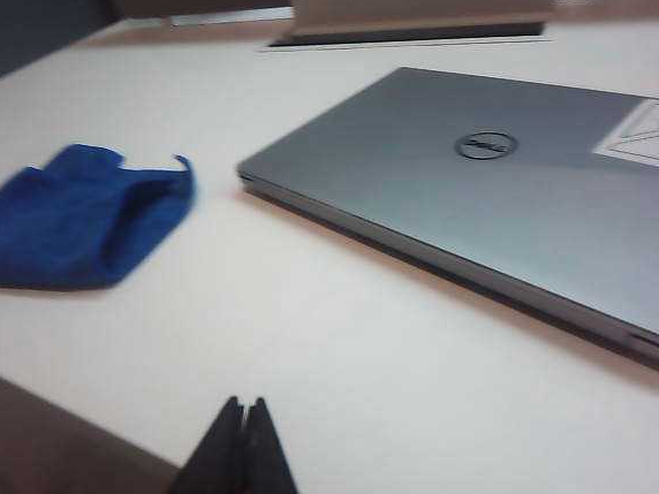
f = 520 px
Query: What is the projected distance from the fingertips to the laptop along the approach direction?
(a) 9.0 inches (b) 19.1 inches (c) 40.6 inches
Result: a
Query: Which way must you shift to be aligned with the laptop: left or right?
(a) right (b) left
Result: a
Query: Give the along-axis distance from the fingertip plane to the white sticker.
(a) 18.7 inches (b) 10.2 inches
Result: b
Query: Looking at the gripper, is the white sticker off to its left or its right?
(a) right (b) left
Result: a
